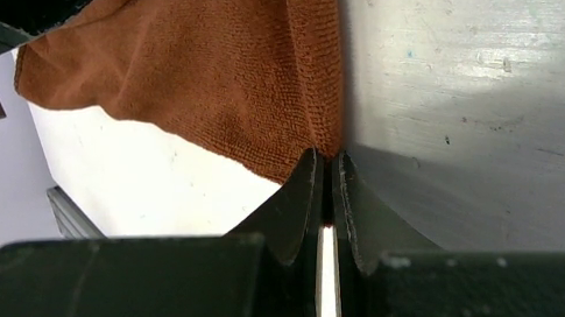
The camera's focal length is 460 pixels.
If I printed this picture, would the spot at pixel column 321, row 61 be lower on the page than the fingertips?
no
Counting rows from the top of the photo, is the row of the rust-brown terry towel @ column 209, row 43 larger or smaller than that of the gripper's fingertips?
smaller
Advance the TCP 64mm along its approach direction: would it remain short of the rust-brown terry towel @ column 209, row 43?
no
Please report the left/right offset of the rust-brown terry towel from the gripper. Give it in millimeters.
left by 46
